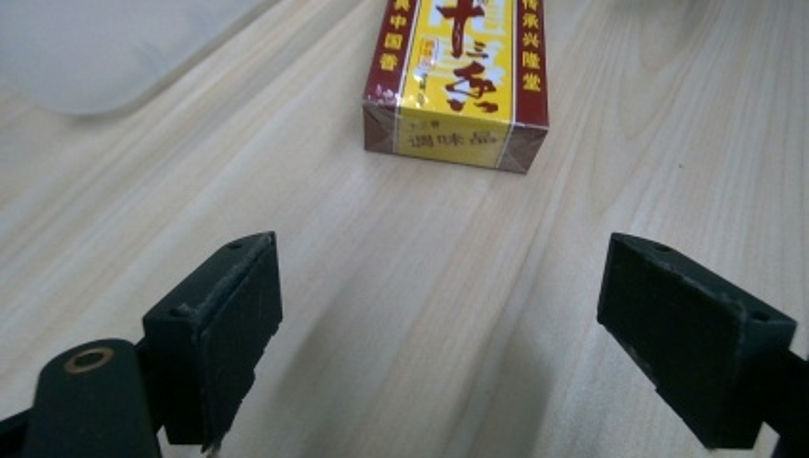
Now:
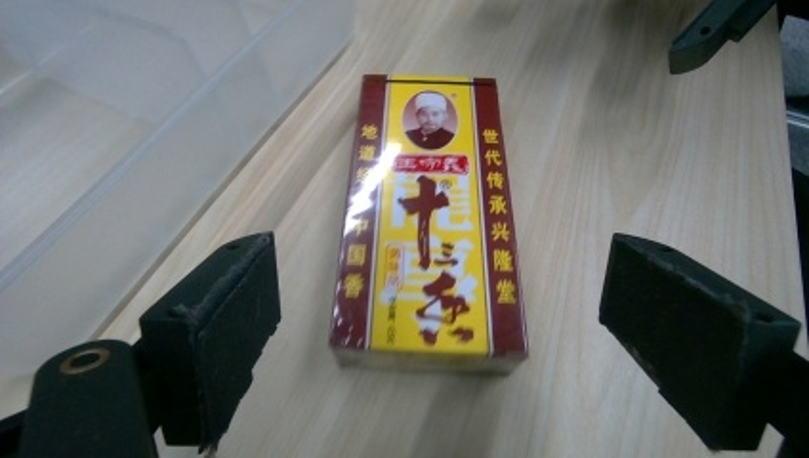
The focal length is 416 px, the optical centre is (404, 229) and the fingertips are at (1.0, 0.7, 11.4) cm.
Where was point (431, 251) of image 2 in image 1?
[463, 46]
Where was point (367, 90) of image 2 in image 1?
out of view
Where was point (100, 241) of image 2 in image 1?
out of view
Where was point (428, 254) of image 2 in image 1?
[461, 48]
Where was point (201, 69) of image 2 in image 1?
out of view
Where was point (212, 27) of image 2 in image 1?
out of view
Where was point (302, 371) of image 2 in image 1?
[330, 149]
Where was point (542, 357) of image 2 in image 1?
[559, 163]
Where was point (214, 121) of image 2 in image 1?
out of view
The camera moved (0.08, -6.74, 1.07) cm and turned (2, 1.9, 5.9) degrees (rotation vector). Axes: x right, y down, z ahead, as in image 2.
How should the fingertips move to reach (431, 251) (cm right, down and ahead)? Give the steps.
Same point in image 1: (463, 46)
Lens distortion: small
Corrected for the turn = (463, 46) rotated by (-2, -1.9, -5.9) degrees = (430, 59)
Shift in y = 59 - 251 = -192 px
Pixels from centre = 59 - 229 = -170 px
Depth = (focal length · move down - pixels from centre · move ahead) / shift = (416 · (-6.74) - (-170) · 1.07) / (-192) = (-2803.84 - (-181.9)) / (-192) = -2621.94 / (-192) = 13.7 cm
Right of the camera = (x - centre x) · depth / focal length = (431 - 404) · 13.7 / 416 = 0.9 cm
Down from the camera = (y - centre y) · depth / focal length = (251 - 229) · 13.7 / 416 = 0.7 cm
Offset = (right, down, depth) - fingertips = (0.9, 0.7, 13.7) - (1.0, 0.7, 11.4) = (-0.1, 0.0, 2.3) cm
Between the fingers? no
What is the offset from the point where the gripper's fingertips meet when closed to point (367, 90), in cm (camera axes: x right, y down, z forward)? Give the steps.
Same point in image 1: out of view, so can't triangulate
Depth ≈ 17.4 cm
Right of the camera = (x - centre x) · depth / focal length = (367 - 404) · 17.4 / 416 = -1.5 cm
Down from the camera = (y - centre y) · depth / focal length = (90 - 229) · 17.4 / 416 = -5.8 cm
Offset = (right, down, depth) - fingertips = (-1.5, -5.8, 17.4) - (1.0, 0.7, 11.4) = (-2.5, -6.5, 6.0) cm
Between the fingers? no
